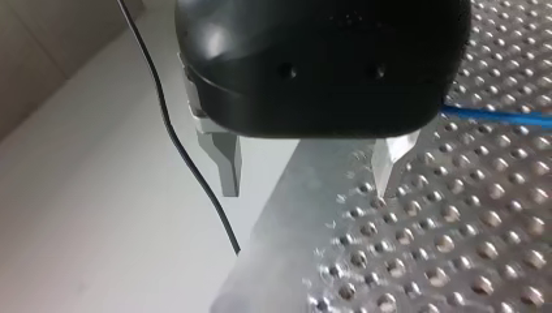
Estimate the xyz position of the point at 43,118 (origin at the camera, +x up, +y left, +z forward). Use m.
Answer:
(0.271, 1.264, 2.120)

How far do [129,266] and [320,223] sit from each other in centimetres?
109.0

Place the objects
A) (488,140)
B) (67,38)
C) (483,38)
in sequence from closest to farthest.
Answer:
(488,140) < (483,38) < (67,38)

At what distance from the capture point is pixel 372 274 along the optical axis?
20.9cm

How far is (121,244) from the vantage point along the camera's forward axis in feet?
4.141

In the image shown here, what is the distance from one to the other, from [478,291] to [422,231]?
41 millimetres

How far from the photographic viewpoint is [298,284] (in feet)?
0.712

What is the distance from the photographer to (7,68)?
2.142m

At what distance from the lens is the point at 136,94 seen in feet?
6.504

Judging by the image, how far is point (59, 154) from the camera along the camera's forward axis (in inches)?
70.51

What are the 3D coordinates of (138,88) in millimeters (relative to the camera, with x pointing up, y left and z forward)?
(411, 722, 2020)

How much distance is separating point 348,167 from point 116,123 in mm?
1772

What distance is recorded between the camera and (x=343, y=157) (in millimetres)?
273

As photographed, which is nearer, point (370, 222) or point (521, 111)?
point (370, 222)

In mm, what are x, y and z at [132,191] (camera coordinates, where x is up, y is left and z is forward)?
(-80, 538, 1437)

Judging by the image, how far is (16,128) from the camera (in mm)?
2177

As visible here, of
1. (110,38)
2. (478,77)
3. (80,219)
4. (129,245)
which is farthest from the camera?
(110,38)

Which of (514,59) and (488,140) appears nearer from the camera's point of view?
(488,140)

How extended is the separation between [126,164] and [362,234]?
1.489 meters

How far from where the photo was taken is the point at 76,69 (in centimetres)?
251.2

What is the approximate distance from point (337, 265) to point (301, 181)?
0.069 meters

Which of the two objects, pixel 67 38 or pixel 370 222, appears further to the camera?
pixel 67 38

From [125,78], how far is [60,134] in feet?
1.496
